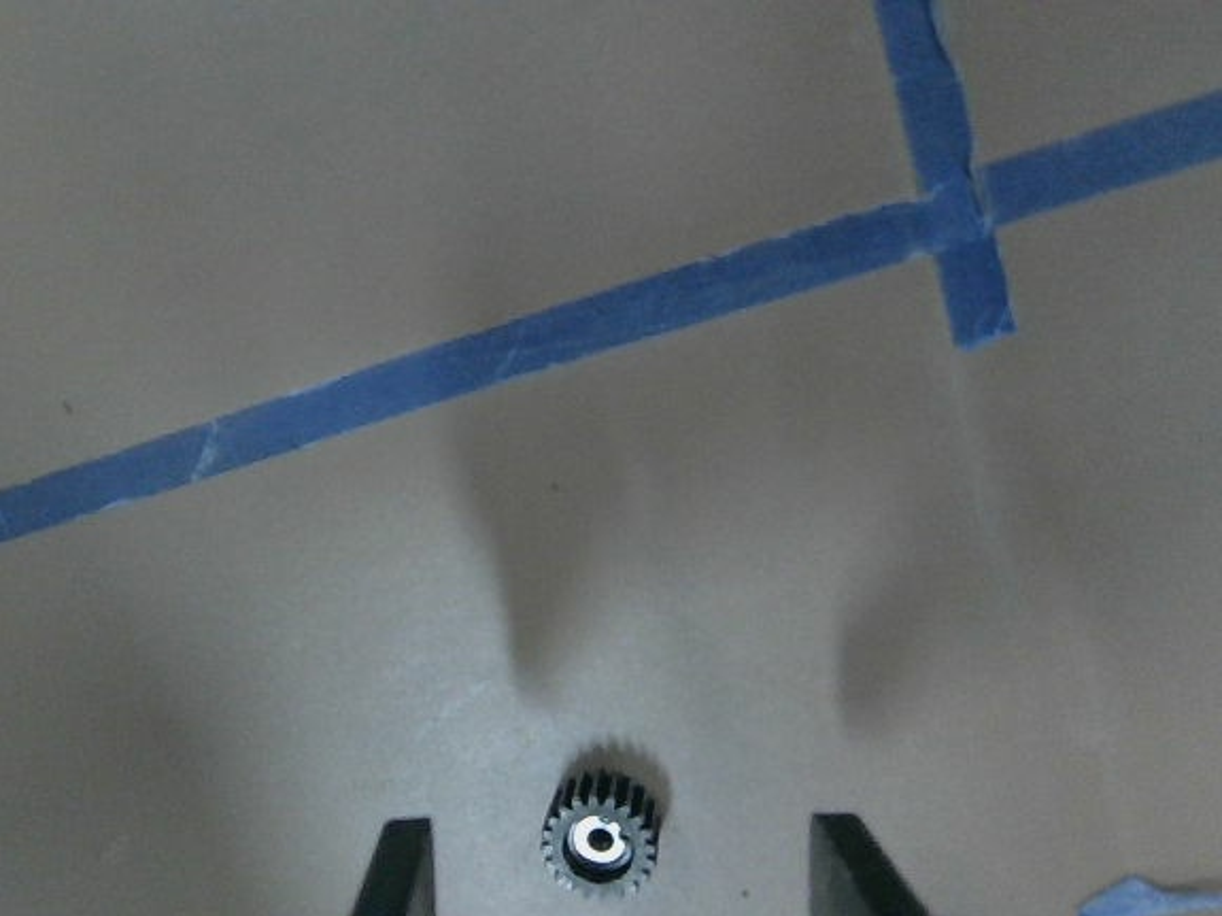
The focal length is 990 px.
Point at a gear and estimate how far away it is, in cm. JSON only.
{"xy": [600, 834], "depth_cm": 18.8}
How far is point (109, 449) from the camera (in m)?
0.192
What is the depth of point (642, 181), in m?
0.167
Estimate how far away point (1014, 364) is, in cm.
16.4
